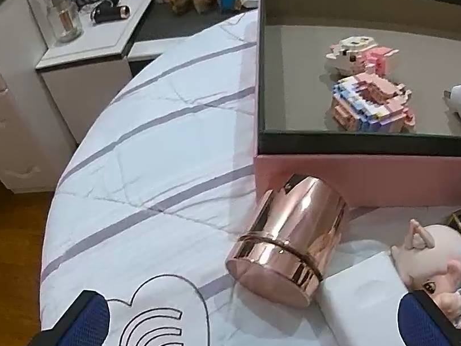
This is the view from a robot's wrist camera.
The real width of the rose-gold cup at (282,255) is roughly 4.0 centimetres.
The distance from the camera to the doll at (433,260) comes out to 14.5 centimetres.
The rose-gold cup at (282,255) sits 14.8 centimetres from the camera.
